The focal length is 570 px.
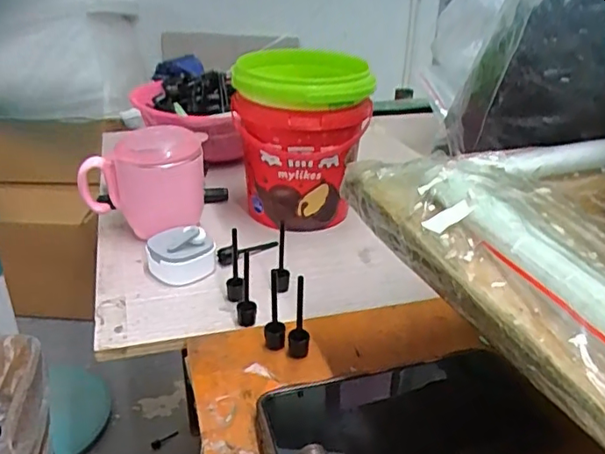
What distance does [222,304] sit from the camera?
0.459m

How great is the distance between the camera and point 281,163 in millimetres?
525

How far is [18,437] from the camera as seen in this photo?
659 mm

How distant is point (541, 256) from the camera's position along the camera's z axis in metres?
0.239

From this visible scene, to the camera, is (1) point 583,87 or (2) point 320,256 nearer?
(1) point 583,87

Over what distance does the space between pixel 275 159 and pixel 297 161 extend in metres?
0.020

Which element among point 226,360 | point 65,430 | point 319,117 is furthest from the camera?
point 65,430

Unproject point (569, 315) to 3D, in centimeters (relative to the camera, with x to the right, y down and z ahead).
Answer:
(9.9, 3.3, 21.2)

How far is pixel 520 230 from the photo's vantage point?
25.7 centimetres

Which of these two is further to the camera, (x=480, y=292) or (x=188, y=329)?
(x=188, y=329)

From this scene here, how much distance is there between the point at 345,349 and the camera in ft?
1.334

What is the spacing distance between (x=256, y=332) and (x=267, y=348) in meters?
0.023

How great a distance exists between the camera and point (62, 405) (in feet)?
4.051

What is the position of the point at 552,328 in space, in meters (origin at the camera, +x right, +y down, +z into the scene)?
(0.093, 0.038, 0.213)

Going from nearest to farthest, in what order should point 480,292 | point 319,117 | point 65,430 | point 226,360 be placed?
point 480,292, point 226,360, point 319,117, point 65,430

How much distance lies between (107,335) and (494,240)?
0.950ft

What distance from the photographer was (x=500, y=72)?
432mm

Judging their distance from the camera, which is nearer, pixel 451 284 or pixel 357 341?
pixel 451 284

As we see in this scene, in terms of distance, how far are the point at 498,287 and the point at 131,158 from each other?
13.72 inches

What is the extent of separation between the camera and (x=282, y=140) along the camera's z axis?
51.2 cm

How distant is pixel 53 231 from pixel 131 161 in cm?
104.6

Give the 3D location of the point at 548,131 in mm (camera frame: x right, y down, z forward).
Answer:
(186, -73, 431)

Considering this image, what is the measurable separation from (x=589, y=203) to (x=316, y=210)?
0.911ft
